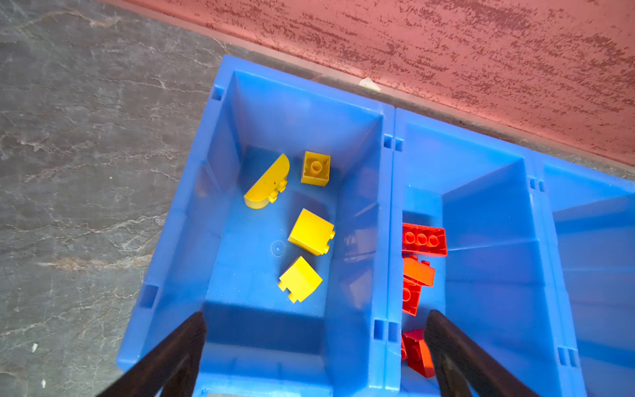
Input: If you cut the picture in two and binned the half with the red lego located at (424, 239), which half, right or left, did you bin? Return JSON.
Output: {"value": "right"}
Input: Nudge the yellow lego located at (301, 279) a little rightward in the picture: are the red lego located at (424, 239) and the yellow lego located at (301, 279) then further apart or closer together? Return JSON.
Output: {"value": "closer together"}
